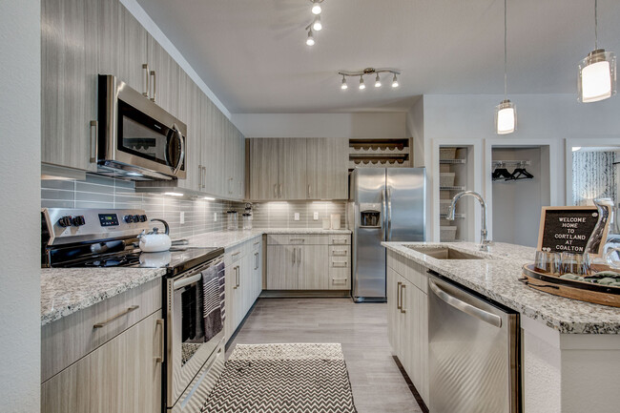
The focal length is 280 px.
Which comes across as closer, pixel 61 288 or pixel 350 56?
pixel 61 288

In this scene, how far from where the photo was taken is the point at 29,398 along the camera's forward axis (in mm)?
553

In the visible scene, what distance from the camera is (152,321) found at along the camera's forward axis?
1.22 m

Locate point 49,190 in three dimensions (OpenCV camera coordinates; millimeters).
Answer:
(-1325, -82, 1418)

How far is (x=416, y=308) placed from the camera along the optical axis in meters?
1.67

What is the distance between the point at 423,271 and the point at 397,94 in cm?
276

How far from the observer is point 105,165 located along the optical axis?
56.9 inches

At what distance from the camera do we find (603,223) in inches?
40.6

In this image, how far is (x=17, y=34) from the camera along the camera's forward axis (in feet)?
1.78

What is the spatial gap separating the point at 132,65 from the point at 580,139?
4901 millimetres

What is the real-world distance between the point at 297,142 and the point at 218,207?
1.43 meters

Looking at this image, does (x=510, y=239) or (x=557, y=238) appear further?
(x=510, y=239)

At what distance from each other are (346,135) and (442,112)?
1.35 meters

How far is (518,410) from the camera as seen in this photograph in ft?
2.78

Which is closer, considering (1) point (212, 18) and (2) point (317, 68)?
(1) point (212, 18)

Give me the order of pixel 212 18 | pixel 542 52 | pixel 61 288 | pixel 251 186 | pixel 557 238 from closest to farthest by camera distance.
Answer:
1. pixel 61 288
2. pixel 557 238
3. pixel 212 18
4. pixel 542 52
5. pixel 251 186

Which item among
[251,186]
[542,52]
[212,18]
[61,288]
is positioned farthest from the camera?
[251,186]

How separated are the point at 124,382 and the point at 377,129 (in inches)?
163

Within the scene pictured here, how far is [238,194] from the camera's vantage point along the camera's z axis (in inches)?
149

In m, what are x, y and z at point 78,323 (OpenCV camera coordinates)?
(-0.69, 0.35, 0.83)

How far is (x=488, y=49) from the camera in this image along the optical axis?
259 cm

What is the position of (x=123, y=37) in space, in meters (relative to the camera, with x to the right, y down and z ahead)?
(-1.03, -0.93, 1.54)

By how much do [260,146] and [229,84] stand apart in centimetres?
99
